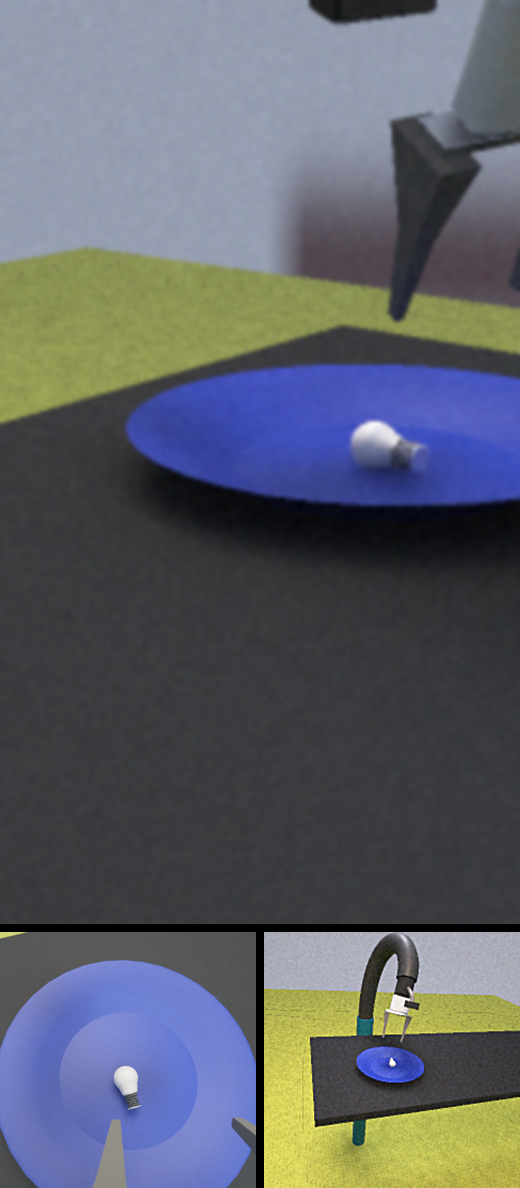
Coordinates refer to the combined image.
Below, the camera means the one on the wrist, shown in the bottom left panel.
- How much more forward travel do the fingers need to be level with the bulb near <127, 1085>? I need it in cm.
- approx. 7.4 centimeters
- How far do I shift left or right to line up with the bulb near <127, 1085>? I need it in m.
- left by 0.022 meters
